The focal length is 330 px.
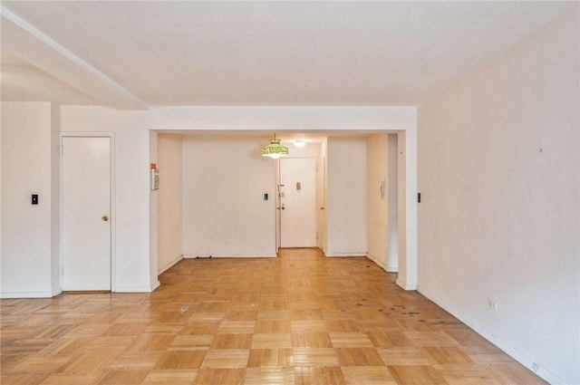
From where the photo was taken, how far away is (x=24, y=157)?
4152 millimetres

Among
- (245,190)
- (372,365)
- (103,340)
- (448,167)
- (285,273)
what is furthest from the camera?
(245,190)

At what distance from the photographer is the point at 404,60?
2.85 metres

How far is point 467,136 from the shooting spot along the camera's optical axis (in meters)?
3.24

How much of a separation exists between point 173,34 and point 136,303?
10.1ft

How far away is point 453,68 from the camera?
10.1 ft

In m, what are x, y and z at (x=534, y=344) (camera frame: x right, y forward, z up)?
(1.77, 2.38, -1.10)

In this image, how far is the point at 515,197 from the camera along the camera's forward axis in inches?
102

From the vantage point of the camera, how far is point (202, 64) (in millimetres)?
2936

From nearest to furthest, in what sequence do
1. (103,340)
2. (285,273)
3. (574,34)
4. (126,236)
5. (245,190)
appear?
(574,34)
(103,340)
(126,236)
(285,273)
(245,190)

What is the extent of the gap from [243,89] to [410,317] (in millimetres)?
3028

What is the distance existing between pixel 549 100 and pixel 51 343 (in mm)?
4409

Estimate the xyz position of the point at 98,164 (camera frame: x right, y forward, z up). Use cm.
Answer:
(-256, 440, 38)

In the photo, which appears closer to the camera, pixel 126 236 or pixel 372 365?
pixel 372 365

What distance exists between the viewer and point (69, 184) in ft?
14.4

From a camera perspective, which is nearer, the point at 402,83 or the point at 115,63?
the point at 115,63

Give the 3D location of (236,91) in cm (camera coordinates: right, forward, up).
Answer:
(-59, 368, 114)

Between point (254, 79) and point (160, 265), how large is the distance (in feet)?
11.8

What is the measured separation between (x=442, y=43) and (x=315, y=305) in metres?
2.90

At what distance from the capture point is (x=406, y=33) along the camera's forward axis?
2.36 meters

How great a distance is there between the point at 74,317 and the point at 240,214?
3.46 meters

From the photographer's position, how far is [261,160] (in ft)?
21.6

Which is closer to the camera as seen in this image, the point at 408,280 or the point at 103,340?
the point at 103,340
